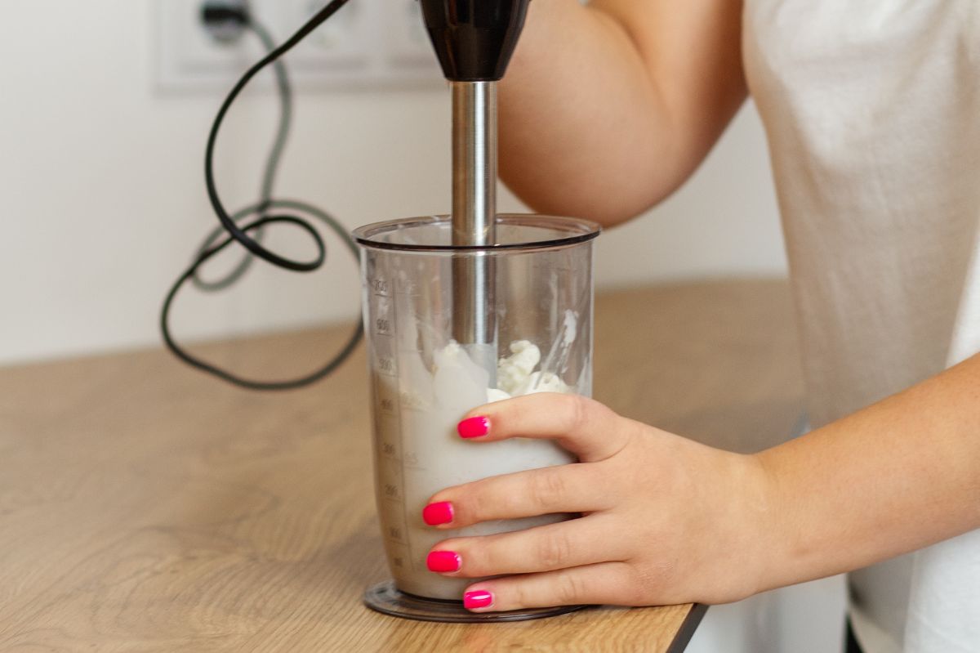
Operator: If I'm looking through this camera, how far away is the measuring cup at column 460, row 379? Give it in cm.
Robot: approximately 72.6 cm
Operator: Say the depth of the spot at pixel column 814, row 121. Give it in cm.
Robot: approximately 92.8 cm
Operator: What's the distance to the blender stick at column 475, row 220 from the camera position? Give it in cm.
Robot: approximately 72.8 cm
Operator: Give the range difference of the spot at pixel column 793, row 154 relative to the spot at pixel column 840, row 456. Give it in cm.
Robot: approximately 19.6 cm
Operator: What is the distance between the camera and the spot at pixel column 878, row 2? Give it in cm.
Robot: approximately 90.7 cm
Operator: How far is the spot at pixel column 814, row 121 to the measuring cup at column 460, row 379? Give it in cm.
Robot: approximately 31.0 cm
